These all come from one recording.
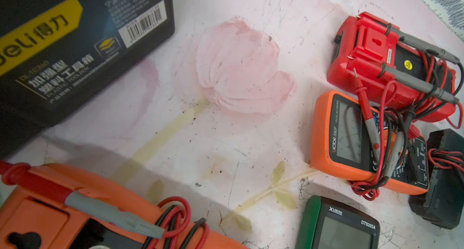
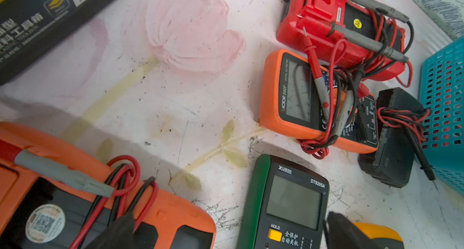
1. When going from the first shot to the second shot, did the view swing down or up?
down
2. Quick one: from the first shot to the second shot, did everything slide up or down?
up
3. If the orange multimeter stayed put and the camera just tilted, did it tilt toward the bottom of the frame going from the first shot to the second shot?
yes
